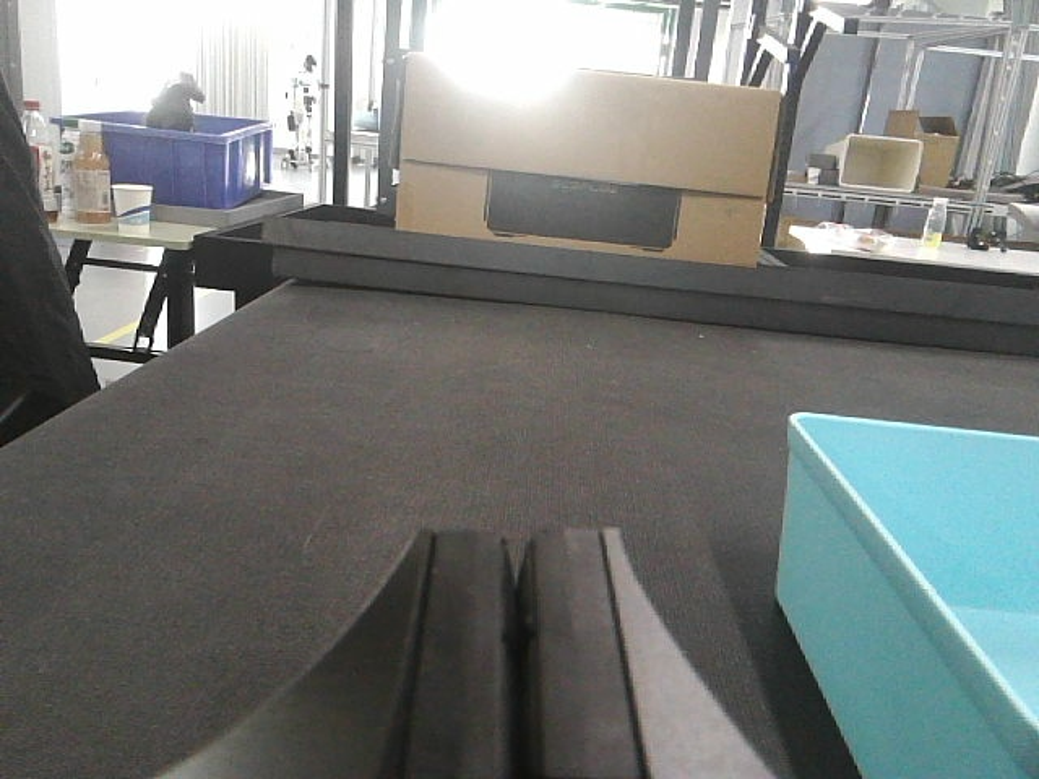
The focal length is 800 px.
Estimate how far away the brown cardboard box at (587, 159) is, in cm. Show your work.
Real size ~ 49.2 cm
Opposite edges: (401, 140), (767, 178)
Apparent size = sqrt((767 - 401)**2 + (178 - 140)**2) = 368 px
Depth = focal length * real size / apparent size = 800 * 49.2 / 368 = 107.0 cm
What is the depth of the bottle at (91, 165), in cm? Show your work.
Real size ~ 20.7 cm
Opposite edges: (90, 120), (93, 222)
Apparent size = sqrt((93 - 90)**2 + (222 - 120)**2) = 102 px
Depth = focal length * real size / apparent size = 800 * 20.7 / 102 = 162.4 cm
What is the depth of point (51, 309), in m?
0.99
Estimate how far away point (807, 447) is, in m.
0.37
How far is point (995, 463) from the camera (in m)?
0.41
